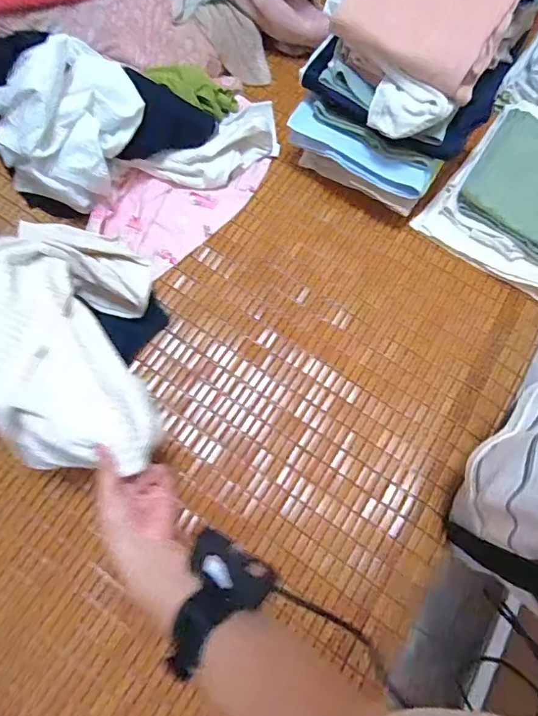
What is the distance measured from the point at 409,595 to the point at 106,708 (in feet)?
1.351

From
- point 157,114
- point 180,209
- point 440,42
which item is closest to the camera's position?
point 440,42

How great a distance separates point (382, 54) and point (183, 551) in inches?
26.83

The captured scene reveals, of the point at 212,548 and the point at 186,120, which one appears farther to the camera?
the point at 186,120

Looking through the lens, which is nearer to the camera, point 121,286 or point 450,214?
point 121,286

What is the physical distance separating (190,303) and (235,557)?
468 millimetres

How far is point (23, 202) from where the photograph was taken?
82.1 cm

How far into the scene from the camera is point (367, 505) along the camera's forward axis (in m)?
0.744

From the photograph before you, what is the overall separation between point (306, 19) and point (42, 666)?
115.3cm

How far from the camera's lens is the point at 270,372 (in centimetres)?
79.3

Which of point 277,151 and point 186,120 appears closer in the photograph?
point 186,120

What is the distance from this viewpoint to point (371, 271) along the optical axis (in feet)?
2.746

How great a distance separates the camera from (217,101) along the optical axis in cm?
83.5

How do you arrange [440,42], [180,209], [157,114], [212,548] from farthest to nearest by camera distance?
[180,209], [157,114], [440,42], [212,548]

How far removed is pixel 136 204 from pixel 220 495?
1.647ft

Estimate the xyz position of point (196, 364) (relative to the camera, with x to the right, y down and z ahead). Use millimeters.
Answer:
(-118, 7, 784)

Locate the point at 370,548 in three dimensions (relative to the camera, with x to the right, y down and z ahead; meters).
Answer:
(0.138, 0.259, 0.725)

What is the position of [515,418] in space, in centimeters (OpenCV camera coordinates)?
(29.0, 6.8, 60.8)

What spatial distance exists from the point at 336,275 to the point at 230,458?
1.148 feet

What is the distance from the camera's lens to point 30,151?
0.683 meters

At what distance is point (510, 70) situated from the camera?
3.114ft

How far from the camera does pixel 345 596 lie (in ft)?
2.309

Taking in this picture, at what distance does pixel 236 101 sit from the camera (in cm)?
85.7
